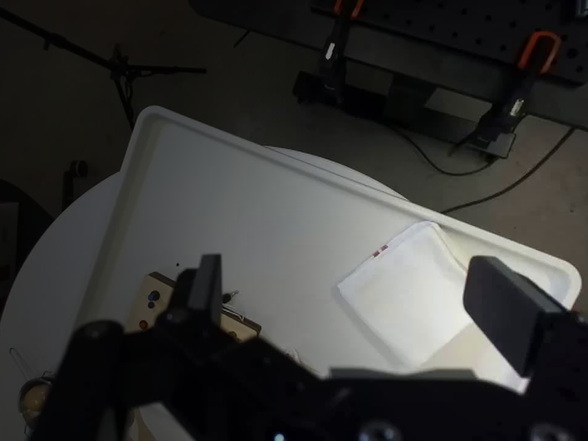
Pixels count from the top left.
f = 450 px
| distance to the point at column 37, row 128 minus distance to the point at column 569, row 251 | 0.36 m. |
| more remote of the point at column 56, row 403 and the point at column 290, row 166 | The point at column 290, row 166. |
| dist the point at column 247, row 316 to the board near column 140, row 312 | 0.17 m. |
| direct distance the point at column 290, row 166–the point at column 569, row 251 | 1.05 m. |
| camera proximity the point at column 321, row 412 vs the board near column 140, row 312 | The point at column 321, row 412. |
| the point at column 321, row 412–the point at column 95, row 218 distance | 0.75 m. |
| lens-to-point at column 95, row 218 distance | 0.74 m. |
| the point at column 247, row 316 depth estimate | 0.69 m. |
